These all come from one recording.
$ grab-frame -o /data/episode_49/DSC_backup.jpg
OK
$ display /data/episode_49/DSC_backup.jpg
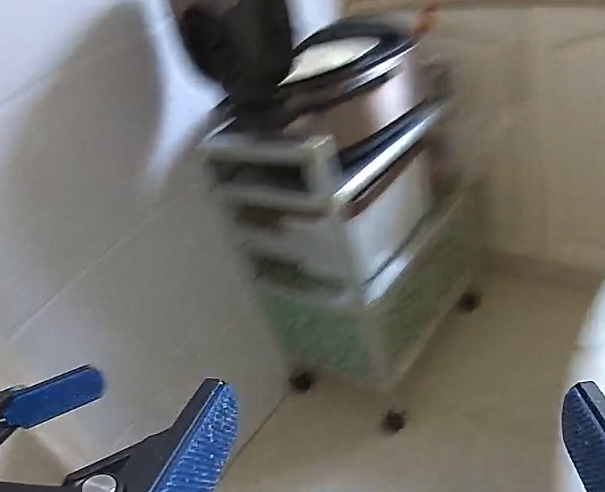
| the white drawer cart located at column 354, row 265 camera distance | 85.0cm |
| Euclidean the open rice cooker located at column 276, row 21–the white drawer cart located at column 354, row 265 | 43.2cm |
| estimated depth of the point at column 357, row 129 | 76.4cm |
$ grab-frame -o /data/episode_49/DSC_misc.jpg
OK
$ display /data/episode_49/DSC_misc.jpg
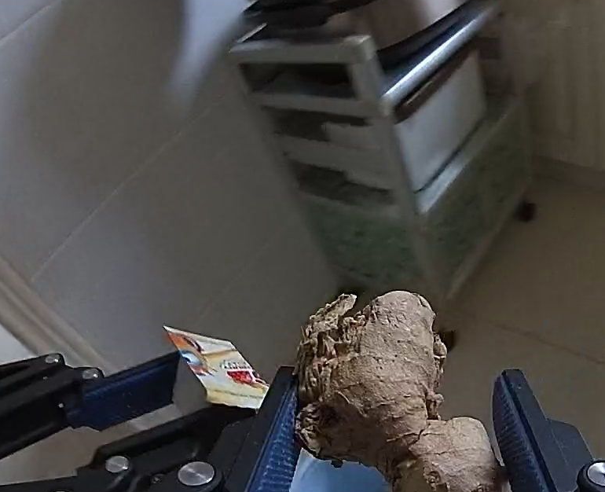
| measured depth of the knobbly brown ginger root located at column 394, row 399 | 10.0cm |
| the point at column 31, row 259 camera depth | 67.9cm |
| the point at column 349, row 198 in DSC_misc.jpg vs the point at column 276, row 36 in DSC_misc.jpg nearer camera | The point at column 276, row 36 in DSC_misc.jpg |
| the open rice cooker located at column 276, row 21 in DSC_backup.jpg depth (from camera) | 61.5cm |
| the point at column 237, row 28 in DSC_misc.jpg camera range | 80.3cm |
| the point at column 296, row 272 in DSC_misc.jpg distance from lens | 107.9cm |
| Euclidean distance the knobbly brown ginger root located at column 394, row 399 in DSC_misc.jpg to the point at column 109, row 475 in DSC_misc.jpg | 8.9cm |
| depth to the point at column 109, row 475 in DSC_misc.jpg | 12.5cm |
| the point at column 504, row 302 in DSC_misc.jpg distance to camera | 100.9cm |
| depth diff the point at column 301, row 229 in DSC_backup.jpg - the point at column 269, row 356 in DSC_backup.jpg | -29.7cm |
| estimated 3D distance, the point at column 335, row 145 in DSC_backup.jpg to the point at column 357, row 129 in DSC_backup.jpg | 4.6cm |
